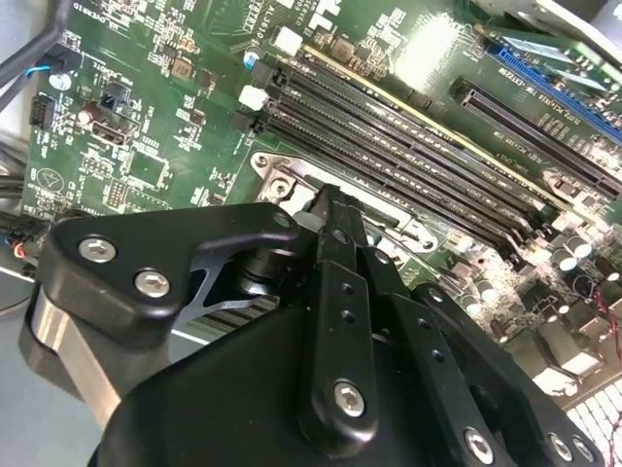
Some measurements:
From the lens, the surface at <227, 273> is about 11 centimeters away.
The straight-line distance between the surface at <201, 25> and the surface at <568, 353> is 24 centimeters.
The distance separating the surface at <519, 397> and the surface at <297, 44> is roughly 12 centimeters.
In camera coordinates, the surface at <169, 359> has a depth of 7 centimeters.
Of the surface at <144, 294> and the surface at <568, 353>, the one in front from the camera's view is the surface at <144, 294>.
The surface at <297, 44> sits 13 centimeters from the camera.
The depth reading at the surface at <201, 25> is 15 centimeters.
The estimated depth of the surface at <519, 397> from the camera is 9 centimeters.
